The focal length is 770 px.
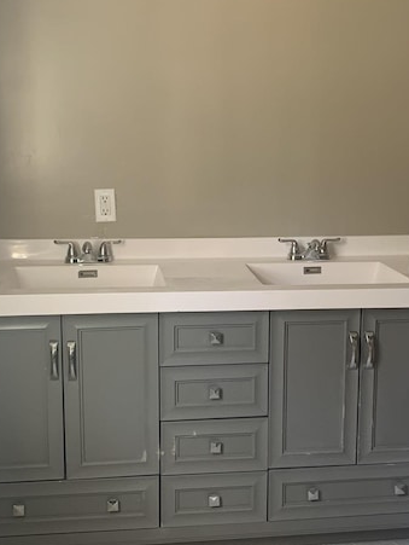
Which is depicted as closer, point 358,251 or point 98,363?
point 98,363

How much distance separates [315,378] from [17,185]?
47.1 inches

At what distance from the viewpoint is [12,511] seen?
7.81ft

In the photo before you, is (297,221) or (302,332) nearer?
(302,332)

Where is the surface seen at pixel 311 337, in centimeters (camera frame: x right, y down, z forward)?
(33, 20, 240)

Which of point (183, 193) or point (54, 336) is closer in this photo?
point (54, 336)

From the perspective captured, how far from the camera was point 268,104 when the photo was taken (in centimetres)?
273

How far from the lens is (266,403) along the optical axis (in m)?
2.42

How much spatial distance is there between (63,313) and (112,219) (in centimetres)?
55

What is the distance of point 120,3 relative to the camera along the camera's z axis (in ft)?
8.53

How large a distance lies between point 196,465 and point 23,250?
94 cm

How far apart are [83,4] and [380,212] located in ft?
4.21

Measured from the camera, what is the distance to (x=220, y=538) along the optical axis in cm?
248

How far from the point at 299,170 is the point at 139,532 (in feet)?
4.38

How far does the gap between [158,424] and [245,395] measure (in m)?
0.28

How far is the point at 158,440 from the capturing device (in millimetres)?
2399

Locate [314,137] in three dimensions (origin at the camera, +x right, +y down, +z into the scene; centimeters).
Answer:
(40, -49, 277)

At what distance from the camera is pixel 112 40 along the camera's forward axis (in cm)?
262

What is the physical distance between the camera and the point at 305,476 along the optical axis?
2.48 m

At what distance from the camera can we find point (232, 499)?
2.46 meters

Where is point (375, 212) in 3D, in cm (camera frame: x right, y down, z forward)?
(63, -22, 285)
